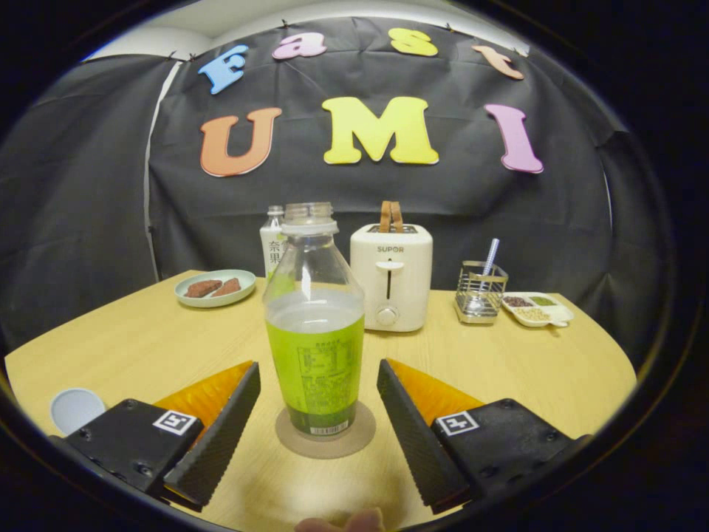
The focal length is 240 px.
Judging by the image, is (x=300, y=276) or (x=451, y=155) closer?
(x=300, y=276)

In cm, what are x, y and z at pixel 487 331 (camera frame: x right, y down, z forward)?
(25.4, 13.5, 37.7)

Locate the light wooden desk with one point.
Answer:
(530, 369)

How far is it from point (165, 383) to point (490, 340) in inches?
20.09

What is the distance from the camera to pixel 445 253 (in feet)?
2.06

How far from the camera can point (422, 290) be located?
365mm

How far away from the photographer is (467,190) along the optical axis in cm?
56.9

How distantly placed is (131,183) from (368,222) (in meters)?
0.94

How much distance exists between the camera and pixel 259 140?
0.60 m

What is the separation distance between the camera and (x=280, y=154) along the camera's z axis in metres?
0.61

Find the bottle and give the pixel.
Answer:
(315, 325)

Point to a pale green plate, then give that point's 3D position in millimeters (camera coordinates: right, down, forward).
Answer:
(216, 287), at (-357, 64, 541)

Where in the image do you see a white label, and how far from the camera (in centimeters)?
(270, 244), 43.3 centimeters

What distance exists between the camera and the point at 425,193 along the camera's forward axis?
59.6cm

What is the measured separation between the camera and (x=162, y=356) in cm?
25.6

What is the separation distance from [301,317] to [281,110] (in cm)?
77.1

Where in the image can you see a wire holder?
(482,291)

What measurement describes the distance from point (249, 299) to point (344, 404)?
1.413 feet

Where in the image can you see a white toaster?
(391, 275)

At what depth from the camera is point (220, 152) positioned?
617mm

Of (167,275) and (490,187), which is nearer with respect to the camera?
(490,187)

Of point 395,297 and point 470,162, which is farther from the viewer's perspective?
point 470,162

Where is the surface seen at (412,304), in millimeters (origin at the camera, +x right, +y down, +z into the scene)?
(93, 68, 367)
